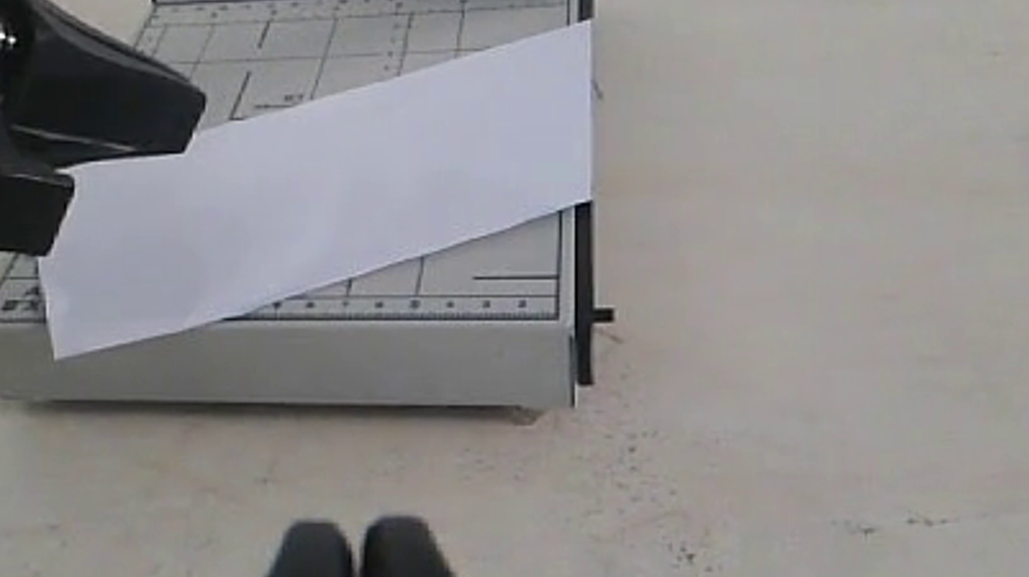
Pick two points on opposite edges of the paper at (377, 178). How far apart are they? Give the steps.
True size ≈ 18.2 cm
Edges: (41, 274), (592, 117)
Size in pixels = √((592 - 41)² + (274 - 117)²) = 573 px
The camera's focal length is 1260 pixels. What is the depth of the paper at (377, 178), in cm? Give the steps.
Depth = focal length × true size / size in pixels = 1260 × 18.2 / 573 = 40.0 cm
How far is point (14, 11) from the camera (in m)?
0.313
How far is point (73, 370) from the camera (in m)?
0.377
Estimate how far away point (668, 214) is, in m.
0.433
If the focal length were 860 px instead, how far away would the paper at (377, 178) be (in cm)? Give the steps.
Depth = focal length × true size / size in pixels = 860 × 18.2 / 573 = 27.3 cm
